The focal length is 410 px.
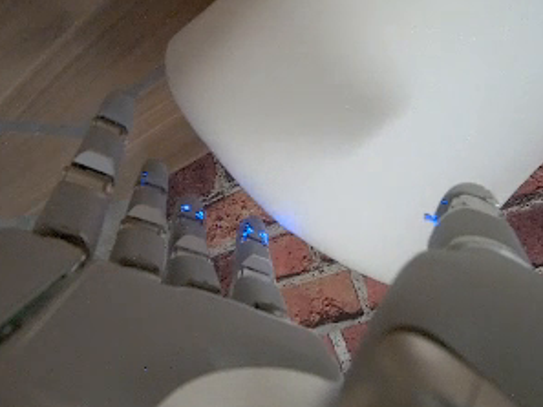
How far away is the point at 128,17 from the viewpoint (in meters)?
0.24

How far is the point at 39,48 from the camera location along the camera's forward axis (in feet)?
0.76

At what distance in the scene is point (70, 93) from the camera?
29.0cm

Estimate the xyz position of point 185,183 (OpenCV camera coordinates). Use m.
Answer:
(-0.133, -0.029, 0.614)

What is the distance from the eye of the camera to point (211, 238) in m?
0.60

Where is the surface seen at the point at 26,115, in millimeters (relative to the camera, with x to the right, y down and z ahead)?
(-186, -61, 294)

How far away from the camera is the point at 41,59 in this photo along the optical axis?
24.2 centimetres

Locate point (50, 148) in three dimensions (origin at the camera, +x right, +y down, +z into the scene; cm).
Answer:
(-20.7, -4.8, 36.5)

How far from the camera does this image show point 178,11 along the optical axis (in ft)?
0.84

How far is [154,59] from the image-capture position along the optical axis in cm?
29.6

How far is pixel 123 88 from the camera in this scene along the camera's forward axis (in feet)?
1.04

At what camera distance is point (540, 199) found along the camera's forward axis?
1.444 feet
